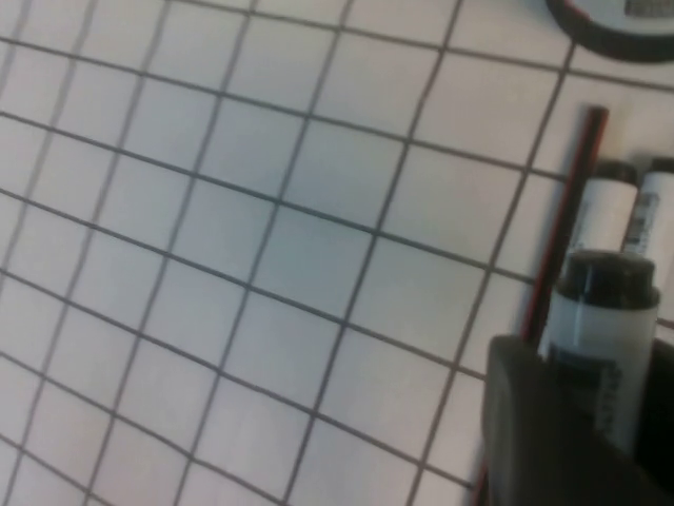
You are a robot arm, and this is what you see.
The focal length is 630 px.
Pixel (385, 64) has a depth from the camera of 10.6in.
Between pixel (479, 280) and pixel (216, 273), the one closer to the camera is pixel (479, 280).
Pixel (197, 347) is at a depth of 11.5in.
Of the two, pixel (231, 198) and pixel (445, 242), the one nearest the camera is pixel (445, 242).
